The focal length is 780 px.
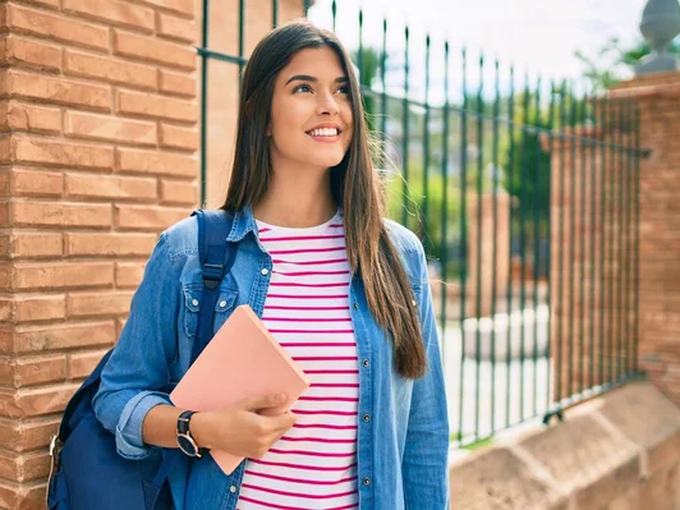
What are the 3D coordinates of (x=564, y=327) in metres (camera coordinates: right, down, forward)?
(1.85, 0.60, 6.44)

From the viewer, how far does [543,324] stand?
15014 mm

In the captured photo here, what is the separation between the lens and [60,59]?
2.13 meters

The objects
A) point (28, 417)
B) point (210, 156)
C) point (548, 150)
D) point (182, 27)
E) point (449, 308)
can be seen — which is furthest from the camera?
point (449, 308)

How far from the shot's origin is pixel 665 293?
6258 millimetres

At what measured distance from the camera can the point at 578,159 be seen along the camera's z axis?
635cm

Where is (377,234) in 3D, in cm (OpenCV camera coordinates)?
(9, -5, 193)

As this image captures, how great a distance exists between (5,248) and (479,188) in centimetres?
278

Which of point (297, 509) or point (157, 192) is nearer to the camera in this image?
point (297, 509)

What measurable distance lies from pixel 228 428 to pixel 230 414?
29 mm

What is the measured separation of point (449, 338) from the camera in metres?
15.5

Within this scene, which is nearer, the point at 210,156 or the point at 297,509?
the point at 297,509

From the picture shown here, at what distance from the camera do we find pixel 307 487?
176 centimetres

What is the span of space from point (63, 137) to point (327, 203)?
76 centimetres

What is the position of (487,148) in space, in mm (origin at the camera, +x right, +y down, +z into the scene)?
(8004, -5754, 42234)

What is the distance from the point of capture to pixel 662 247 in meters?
6.27

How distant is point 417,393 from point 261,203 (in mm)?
634

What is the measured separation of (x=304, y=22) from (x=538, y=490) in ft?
10.3

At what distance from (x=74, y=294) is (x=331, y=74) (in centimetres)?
96

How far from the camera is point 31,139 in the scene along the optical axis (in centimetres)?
206

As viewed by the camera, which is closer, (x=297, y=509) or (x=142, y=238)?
(x=297, y=509)

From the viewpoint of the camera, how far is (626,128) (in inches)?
244

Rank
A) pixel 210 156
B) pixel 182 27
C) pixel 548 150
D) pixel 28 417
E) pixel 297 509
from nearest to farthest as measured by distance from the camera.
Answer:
pixel 297 509
pixel 28 417
pixel 182 27
pixel 548 150
pixel 210 156
